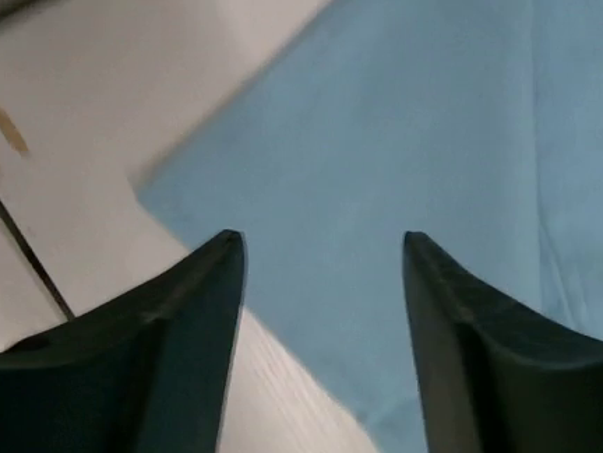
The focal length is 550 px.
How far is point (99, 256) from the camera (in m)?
0.30
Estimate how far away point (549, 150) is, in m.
0.28
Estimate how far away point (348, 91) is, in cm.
28.0
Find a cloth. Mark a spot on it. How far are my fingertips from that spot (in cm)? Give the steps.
Where the fingertips would meet: pixel (321, 240), depth ≈ 14.9 cm
Cloth: pixel (387, 127), depth ≈ 28.4 cm
Forward = object depth - fingertip depth = 28.4 - 14.9 = 13.5 cm
Right of the fingertips ≈ 2.9 cm
Down from the fingertips ≈ -4.4 cm
Total distance = sqrt(forward^2 + right^2 + down^2) = sqrt(13.5^2 + 2.9^2 + (-4.4)^2) = 14.5 cm
